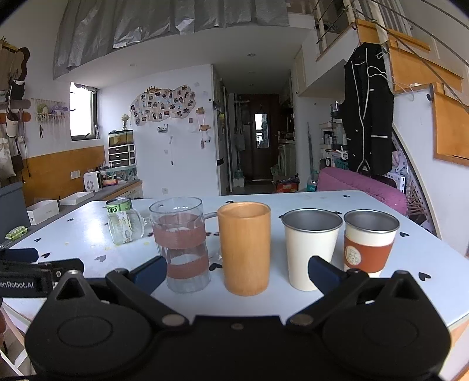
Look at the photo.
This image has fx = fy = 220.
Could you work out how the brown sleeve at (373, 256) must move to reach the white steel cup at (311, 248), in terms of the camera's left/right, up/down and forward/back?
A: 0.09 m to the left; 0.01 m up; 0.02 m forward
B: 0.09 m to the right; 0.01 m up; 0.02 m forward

A

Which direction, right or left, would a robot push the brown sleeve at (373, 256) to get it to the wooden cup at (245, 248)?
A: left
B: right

A

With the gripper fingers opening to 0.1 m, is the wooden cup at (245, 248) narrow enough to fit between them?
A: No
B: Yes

B

